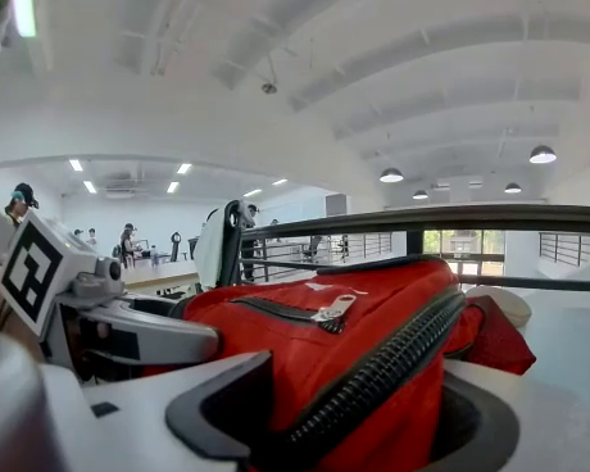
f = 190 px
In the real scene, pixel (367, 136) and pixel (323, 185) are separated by one hundred eighty-five centimetres, point to point.
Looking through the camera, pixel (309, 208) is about seven hundred forty-two centimetres away.
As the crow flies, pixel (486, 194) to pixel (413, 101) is four hundred forty-five centimetres.
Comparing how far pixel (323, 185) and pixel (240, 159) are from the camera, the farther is pixel (323, 185).
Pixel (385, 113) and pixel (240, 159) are three hundred forty-seven centimetres apart.
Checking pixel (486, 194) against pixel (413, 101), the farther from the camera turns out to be pixel (486, 194).
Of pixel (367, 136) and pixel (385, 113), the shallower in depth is pixel (385, 113).
